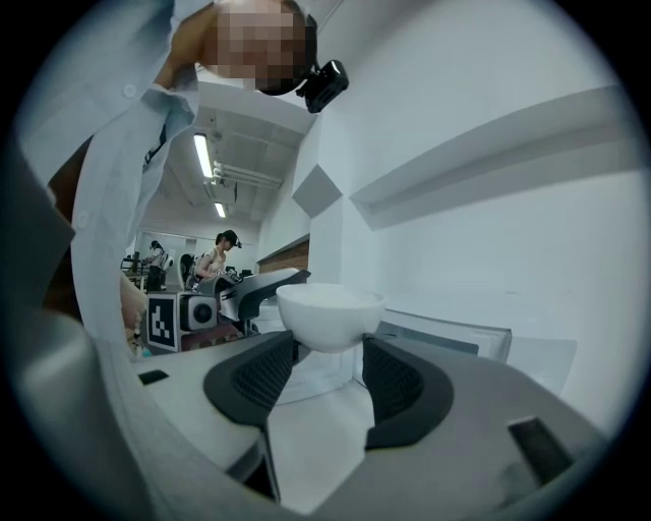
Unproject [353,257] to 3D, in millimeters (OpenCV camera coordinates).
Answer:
(125, 2, 698)

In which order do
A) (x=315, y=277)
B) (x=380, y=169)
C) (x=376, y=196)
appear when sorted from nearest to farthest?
(x=380, y=169), (x=376, y=196), (x=315, y=277)

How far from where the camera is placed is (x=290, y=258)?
2038 millimetres

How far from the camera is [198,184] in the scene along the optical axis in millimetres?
3173

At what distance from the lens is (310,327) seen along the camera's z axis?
0.336 feet

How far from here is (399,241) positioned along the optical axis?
626 millimetres

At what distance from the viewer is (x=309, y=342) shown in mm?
105

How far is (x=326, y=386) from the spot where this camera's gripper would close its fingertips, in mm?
356

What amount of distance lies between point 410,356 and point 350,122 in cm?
114.4

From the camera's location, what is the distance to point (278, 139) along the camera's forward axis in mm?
1996

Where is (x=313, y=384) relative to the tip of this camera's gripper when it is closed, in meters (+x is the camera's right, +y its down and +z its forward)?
(-0.024, 0.260, 0.208)

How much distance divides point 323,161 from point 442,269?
2.275ft

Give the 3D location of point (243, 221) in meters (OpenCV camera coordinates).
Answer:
(-2.878, -1.258, 4.901)

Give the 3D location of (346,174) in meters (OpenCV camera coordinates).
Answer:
(0.103, -0.427, 0.731)

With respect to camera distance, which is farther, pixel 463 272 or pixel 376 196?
pixel 376 196

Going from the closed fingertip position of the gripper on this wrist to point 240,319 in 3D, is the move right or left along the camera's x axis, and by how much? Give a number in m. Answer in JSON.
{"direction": "left", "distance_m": 0.092}

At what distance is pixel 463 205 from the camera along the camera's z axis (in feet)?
1.306

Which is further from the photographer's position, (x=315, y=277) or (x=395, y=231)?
(x=315, y=277)

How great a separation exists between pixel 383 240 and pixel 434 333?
536mm

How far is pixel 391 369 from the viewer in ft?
0.234

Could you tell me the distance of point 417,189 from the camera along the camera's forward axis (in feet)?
1.828

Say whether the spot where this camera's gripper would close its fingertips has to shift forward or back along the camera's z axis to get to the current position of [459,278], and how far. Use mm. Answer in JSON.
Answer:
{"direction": "forward", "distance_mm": 293}

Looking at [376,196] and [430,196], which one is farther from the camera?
[376,196]

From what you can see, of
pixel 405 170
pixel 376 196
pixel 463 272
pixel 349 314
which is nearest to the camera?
pixel 349 314

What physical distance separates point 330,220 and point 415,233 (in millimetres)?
430

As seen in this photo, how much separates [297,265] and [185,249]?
510.2 cm

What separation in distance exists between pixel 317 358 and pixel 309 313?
0.309 metres
